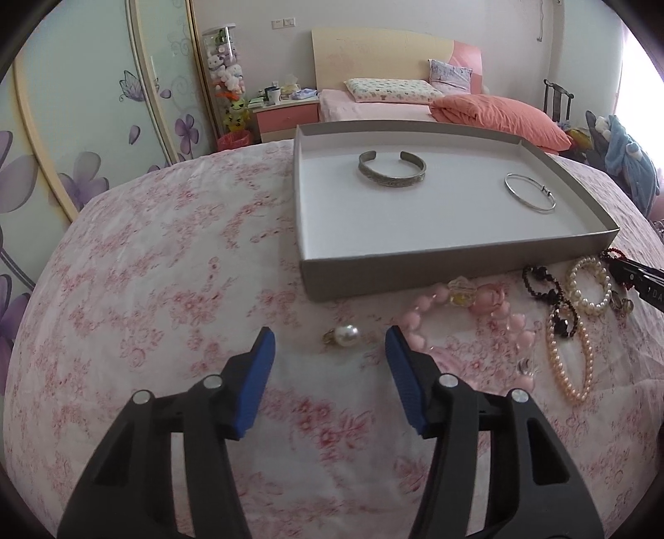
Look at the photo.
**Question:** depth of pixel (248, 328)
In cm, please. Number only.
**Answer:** 13.9

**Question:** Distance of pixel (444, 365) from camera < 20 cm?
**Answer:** yes

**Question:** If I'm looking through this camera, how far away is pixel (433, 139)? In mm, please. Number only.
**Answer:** 270

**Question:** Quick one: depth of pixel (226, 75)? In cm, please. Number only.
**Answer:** 133.4

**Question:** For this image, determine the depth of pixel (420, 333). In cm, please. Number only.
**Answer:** 13.1

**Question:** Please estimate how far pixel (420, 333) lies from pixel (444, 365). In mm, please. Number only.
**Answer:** 23

